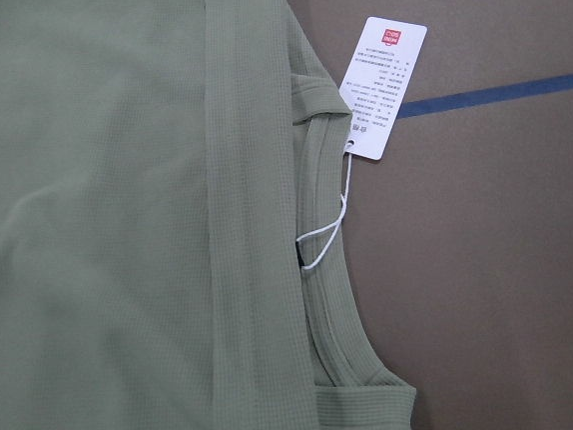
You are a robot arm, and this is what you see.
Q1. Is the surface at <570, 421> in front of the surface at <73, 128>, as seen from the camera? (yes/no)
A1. yes

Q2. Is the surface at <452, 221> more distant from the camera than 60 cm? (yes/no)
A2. no

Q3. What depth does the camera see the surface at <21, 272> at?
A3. 28.9 cm

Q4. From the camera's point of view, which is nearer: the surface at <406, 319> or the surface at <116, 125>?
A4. the surface at <406, 319>

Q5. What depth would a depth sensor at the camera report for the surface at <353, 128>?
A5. 27.8 cm

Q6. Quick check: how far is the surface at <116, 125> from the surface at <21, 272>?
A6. 10.9 cm

